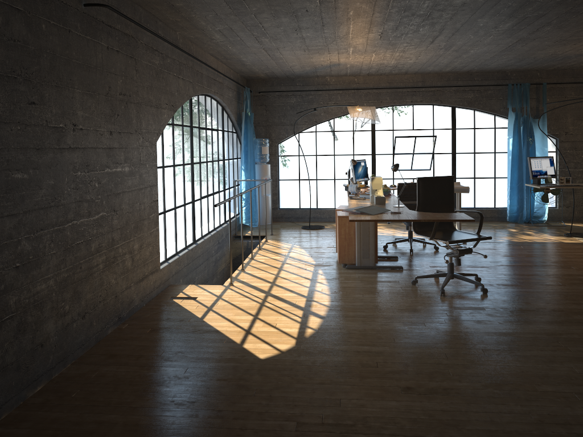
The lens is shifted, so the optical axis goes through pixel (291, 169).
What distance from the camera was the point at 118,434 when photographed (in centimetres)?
233

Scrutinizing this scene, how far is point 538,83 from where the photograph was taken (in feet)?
27.3

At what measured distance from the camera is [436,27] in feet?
16.8

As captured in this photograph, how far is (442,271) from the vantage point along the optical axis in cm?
482

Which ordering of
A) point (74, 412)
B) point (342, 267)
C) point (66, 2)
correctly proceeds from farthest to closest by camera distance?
1. point (342, 267)
2. point (66, 2)
3. point (74, 412)

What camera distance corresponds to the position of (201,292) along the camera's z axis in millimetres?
4591

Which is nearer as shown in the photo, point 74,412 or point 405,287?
point 74,412

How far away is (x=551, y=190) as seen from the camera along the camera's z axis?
26.4 feet

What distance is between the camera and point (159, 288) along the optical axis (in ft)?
15.1

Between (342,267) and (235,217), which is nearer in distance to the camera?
(342,267)

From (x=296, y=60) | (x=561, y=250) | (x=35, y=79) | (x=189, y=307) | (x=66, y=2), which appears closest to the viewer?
(x=35, y=79)

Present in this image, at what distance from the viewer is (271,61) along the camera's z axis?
23.1ft

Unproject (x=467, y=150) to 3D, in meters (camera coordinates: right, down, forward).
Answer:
(6.61, -0.72, 18.85)

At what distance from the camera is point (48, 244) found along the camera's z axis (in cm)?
289

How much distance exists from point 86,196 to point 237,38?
2840 mm

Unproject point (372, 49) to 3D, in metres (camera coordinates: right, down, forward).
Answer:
(1.00, -1.50, 6.25)

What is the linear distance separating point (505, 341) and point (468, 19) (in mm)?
2991

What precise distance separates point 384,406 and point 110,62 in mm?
2911

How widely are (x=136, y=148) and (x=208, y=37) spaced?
1864 mm

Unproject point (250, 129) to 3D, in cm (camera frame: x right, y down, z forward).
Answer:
(-66, -64, 801)

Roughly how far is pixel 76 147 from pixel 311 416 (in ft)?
6.97

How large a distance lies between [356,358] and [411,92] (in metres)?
6.19
